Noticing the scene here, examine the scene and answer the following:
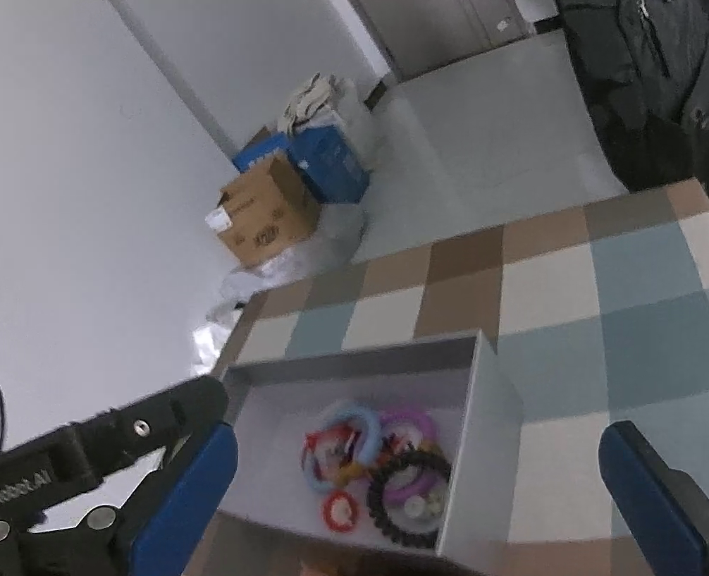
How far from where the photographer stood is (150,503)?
73 mm

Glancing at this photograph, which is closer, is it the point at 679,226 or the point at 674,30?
the point at 679,226

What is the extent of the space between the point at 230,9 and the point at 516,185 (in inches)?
53.75

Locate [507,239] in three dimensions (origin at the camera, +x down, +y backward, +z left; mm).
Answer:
(-37, -308, -113)

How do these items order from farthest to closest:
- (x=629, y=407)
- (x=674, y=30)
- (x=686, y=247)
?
(x=674, y=30), (x=686, y=247), (x=629, y=407)

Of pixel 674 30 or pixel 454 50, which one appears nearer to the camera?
pixel 674 30

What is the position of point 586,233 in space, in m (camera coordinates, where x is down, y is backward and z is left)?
(-0.038, -0.263, -0.156)

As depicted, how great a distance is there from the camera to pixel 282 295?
440mm

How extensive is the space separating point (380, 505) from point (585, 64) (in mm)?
428

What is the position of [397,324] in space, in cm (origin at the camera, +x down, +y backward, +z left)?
(2.7, -31.6, -3.1)

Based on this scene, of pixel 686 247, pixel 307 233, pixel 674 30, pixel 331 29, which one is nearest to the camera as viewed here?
pixel 686 247

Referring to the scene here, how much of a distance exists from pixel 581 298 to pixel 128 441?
0.24m

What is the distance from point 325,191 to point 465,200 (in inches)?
18.13

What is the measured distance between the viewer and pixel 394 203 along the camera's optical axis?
4.564ft

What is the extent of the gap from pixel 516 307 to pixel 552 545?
15.0cm

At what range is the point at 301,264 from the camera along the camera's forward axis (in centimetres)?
117.7

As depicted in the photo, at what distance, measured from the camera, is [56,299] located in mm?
889

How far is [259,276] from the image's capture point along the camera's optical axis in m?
1.24

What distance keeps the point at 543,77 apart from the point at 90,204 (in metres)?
1.67

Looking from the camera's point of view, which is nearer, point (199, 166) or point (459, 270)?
point (459, 270)

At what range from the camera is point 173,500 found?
0.08 m

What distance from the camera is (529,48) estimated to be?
185.7cm

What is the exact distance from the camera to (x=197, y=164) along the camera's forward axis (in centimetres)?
129.6
